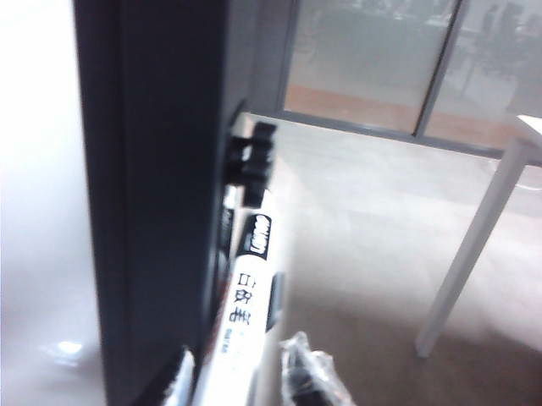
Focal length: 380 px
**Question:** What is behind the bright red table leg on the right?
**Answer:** The leg is whitish-grey, not red; the floor and glass panels are behind it.

**Question:** whats closer to the camera the spot located at (246, 296) or the spot at (429, 207)
**Answer:** the spot located at (246, 296)

**Question:** Between the floor located at (373, 229) and the dark frame post located at (162, 194), which is nearer the lens?
**Answer:** the dark frame post

**Question:** What depth does the camera see the white desk leg located at (474, 245) at, in m?
**Answer:** approximately 0.997 meters

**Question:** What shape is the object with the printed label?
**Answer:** A long, thin cylinder

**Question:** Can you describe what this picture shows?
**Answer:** A white marker with black printing sits beside a dark upright panel, with a pale floor, a table leg and glass panels in the background.

